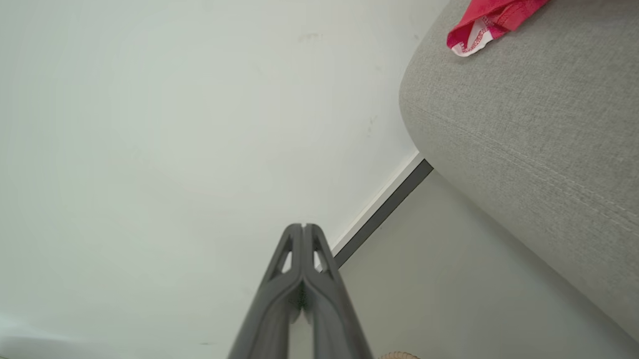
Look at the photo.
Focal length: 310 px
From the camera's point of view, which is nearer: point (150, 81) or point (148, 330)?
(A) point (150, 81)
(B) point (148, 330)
A
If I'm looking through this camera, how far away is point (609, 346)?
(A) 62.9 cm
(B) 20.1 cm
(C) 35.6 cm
C
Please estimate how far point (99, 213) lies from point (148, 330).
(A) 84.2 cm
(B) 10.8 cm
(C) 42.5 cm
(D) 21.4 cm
C
